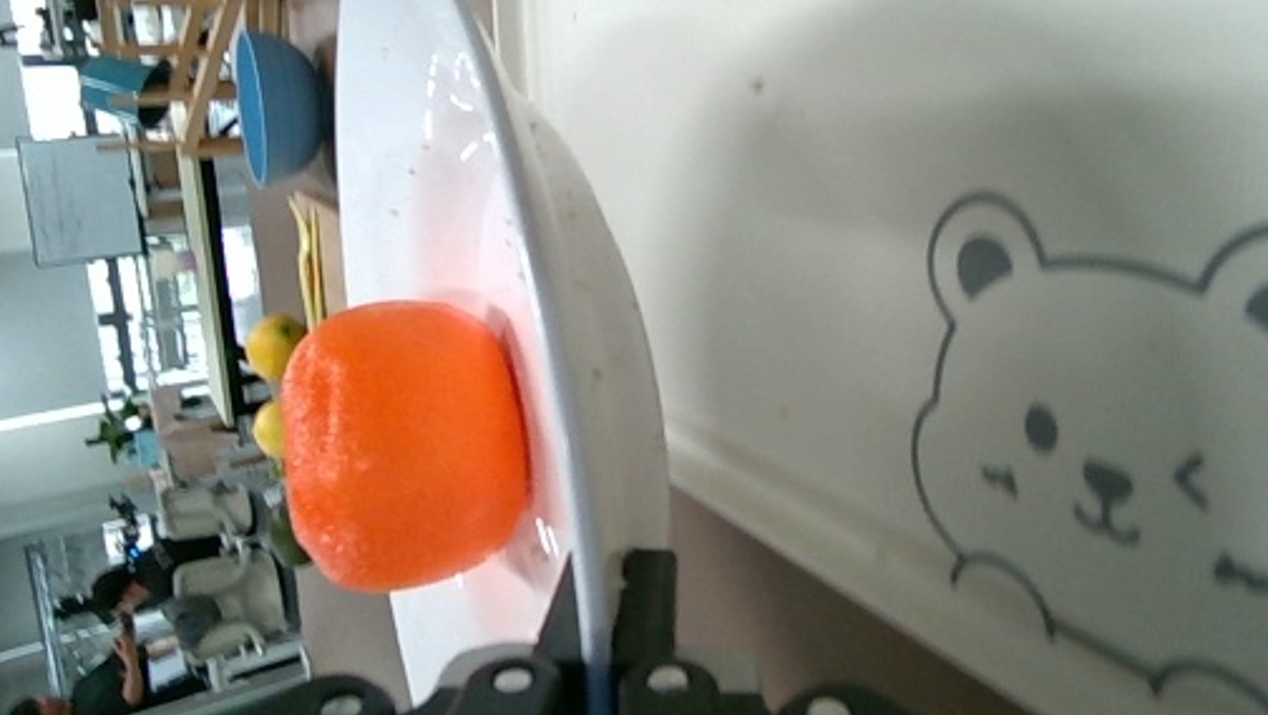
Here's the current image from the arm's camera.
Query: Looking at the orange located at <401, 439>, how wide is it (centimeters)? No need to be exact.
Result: 5 centimeters
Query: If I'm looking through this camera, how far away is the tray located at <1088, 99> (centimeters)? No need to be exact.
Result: 20 centimeters
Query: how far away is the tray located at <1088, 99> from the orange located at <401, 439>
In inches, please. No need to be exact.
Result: 6 inches
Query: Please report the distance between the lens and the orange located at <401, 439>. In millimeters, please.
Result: 215 millimeters
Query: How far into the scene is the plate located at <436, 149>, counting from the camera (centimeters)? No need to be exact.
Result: 25 centimeters
